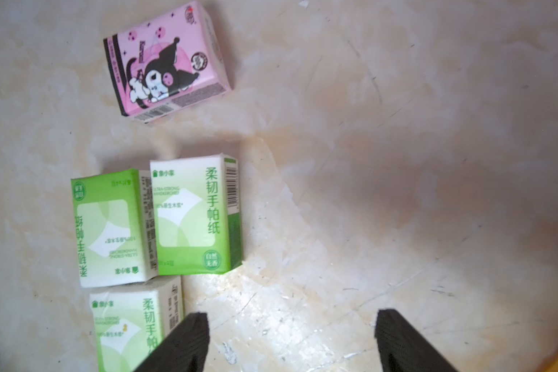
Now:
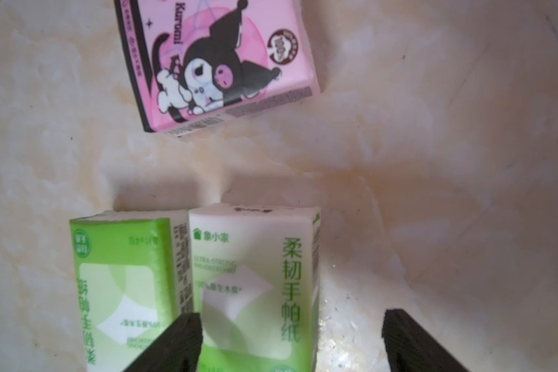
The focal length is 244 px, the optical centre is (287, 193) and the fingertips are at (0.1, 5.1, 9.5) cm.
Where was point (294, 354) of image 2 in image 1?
[217, 241]
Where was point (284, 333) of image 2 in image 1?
[209, 228]
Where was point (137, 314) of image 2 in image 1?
[116, 233]
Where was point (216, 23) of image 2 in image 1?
[162, 51]
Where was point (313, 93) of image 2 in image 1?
[225, 88]
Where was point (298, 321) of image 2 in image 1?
[218, 219]
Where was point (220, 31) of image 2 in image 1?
[165, 55]
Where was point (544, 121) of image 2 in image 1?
[355, 96]
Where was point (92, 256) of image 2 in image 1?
[86, 198]
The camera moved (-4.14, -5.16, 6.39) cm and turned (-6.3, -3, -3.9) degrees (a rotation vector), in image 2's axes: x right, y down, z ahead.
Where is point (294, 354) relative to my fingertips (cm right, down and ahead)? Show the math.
Match in image 1: (217, 241)
Lens distortion: small
Corrected for the turn = (217, 241) rotated by (6.3, 3, 3.9) degrees = (229, 209)
Shift in y = 209 - 354 = -145 px
Pixels from centre = 209 - 193 = 16 px
Depth = (focal length · move down - pixels from centre · move ahead) / shift = (244 · (-5.16) - 16 · 6.39) / (-145) = (-1259.04 - 102.24) / (-145) = -1361.28 / (-145) = 9.4 cm
Right of the camera ≈ 0.2 cm
Down from the camera ≈ 5.8 cm
From the fingertips = (right, down, depth) - fingertips = (0.2, 5.8, 9.4) - (0.1, 5.1, 9.5) = (0.1, 0.7, -0.1) cm
Between the fingers? yes
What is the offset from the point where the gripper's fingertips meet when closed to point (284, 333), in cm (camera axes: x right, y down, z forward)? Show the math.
Match in image 1: (209, 228)
Lens distortion: small
Corrected for the turn = (209, 228) rotated by (6.3, 3, 3.9) degrees = (222, 196)
Shift in y = 196 - 333 = -137 px
Pixels from centre = 196 - 193 = 3 px
Depth = (focal length · move down - pixels from centre · move ahead) / shift = (244 · (-5.16) - 3 · 6.39) / (-137) = (-1259.04 - 19.17) / (-137) = -1278.21 / (-137) = 9.3 cm
Right of the camera ≈ -0.1 cm
Down from the camera ≈ 5.0 cm
From the fingertips = (right, down, depth) - fingertips = (-0.1, 5.0, 9.3) - (0.1, 5.1, 9.5) = (-0.2, -0.1, -0.2) cm
Between the fingers? yes
